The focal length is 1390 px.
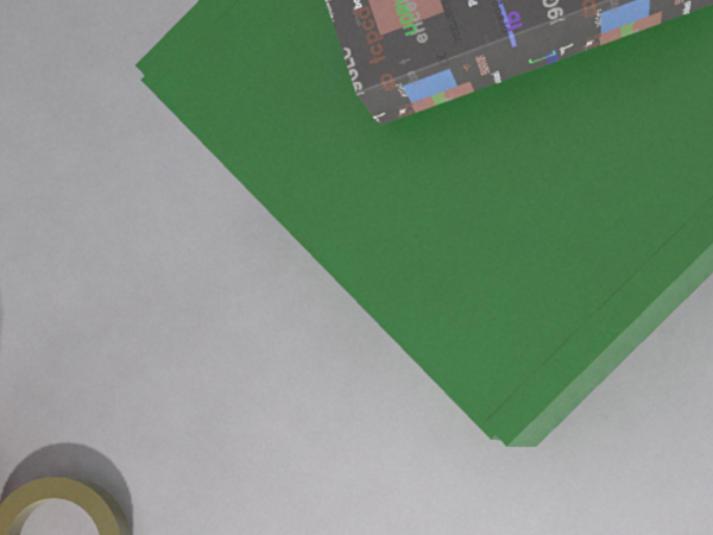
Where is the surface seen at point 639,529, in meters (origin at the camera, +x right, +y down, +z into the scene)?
(0.199, 0.184, 0.979)

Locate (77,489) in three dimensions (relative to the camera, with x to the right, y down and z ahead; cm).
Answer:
(-20.7, 16.4, 103.4)

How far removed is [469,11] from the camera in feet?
2.307

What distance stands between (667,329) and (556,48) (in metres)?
0.320

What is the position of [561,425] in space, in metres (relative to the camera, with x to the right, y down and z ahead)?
(0.147, 0.113, 0.998)

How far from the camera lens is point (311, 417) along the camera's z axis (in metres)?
1.032

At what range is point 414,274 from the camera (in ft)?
2.510

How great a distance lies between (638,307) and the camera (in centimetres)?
74.0

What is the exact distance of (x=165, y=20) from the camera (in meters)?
1.094

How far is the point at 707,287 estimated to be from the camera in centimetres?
99.1

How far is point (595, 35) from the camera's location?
0.740m

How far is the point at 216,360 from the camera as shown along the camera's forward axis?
1051 millimetres

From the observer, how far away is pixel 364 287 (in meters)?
0.769
